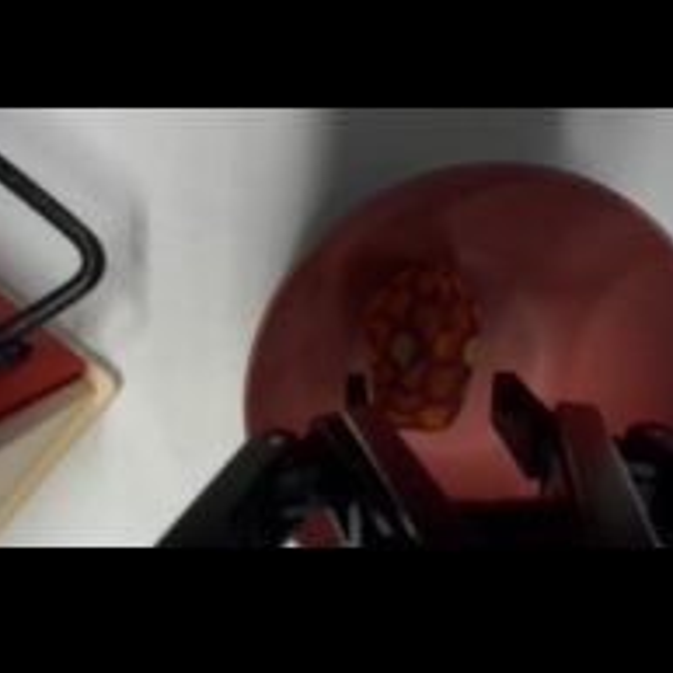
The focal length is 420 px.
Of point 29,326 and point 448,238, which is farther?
point 448,238

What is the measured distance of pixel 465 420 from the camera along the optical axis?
214 mm

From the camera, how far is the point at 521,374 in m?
0.208

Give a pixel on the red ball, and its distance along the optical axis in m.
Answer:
(423, 343), 0.151 m

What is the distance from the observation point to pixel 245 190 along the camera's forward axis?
0.645 feet

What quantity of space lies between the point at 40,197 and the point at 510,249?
0.615 ft

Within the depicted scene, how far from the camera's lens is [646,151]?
190 millimetres

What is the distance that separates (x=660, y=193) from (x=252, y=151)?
192mm

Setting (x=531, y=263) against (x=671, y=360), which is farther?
(x=531, y=263)

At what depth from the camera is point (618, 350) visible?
18.2 centimetres

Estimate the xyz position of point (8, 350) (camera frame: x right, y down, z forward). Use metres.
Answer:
(-0.126, 0.005, 0.167)

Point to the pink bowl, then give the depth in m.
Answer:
(587, 270), 0.176 m

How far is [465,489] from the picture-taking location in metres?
0.209

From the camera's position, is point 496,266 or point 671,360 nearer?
point 671,360

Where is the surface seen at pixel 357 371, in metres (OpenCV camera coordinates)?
(0.010, 0.017, 0.208)

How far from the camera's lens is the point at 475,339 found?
158 millimetres

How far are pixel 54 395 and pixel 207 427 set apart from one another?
6.8 centimetres

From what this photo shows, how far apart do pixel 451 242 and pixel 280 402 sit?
104 mm

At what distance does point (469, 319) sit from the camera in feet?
0.511
